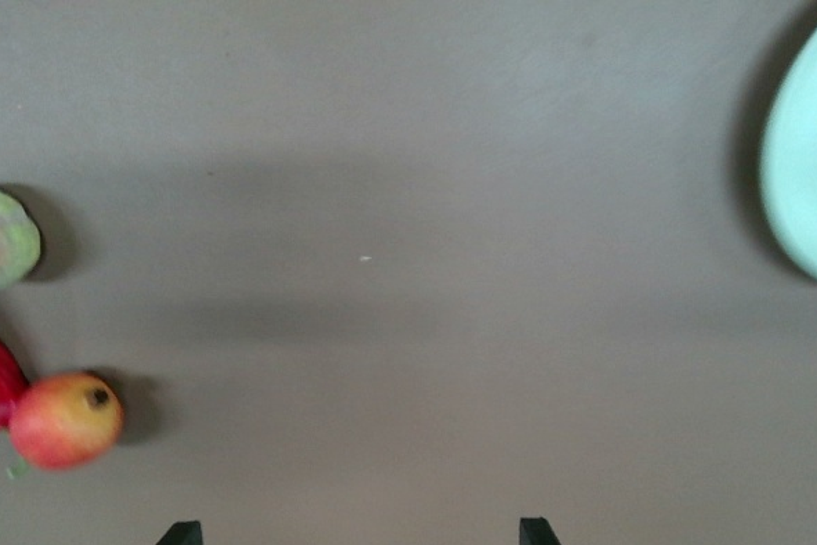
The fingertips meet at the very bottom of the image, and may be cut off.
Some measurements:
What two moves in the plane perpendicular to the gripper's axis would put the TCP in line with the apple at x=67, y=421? 24.0 cm to the left, then 3.5 cm down
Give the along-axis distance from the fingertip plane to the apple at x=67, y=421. 24.3 cm
